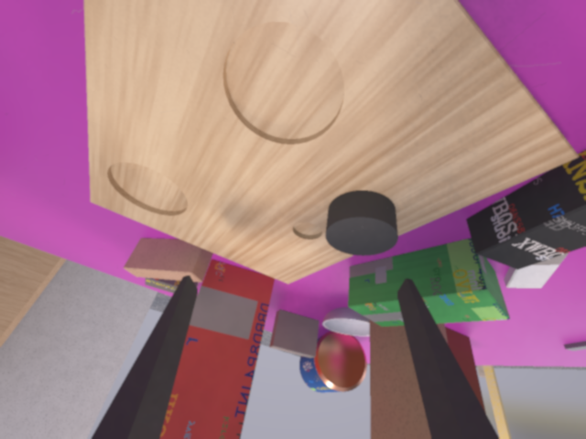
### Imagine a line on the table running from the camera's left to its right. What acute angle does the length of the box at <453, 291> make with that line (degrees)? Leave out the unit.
44

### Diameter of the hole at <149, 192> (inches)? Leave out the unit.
1.8

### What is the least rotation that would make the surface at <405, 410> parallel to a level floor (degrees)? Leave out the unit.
90

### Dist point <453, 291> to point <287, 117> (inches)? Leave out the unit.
5.2

